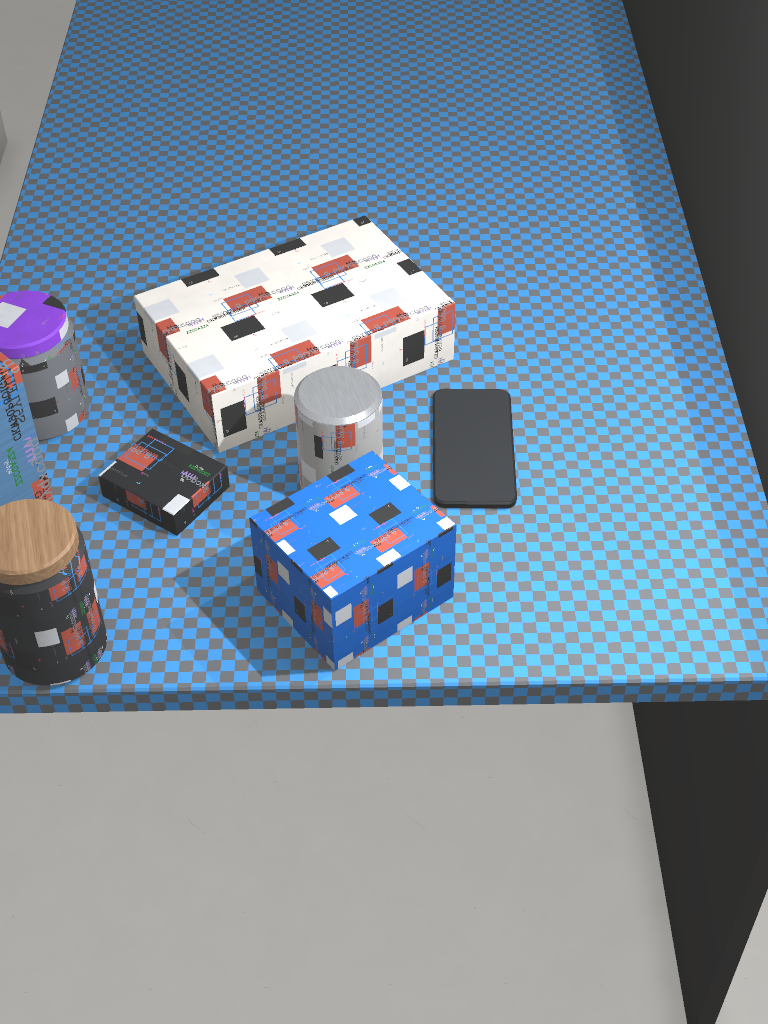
(1) Compute the norm of the vector from the phone @ (473, 449) to the box @ (353, 558).
Solution: Approximately 0.24 metres
(2) Distance to the phone @ (473, 449) exceeds distance to the box @ (353, 558) by how much?
Solution: Approximately 0.20 metres
(3) Estimate how far from the lens the spot at pixel (496, 794) is.
Solution: Approximately 1.79 metres
(4) what depth is the can @ (336, 420) at
Solution: Approximately 1.14 metres
(5) Straight-line distance, the can @ (336, 420) to the jar @ (45, 360)?
Solution: Approximately 0.28 metres
(6) farther from camera: the spot at pixel (292, 499) or the spot at pixel (449, 231)?
Solution: The spot at pixel (449, 231)
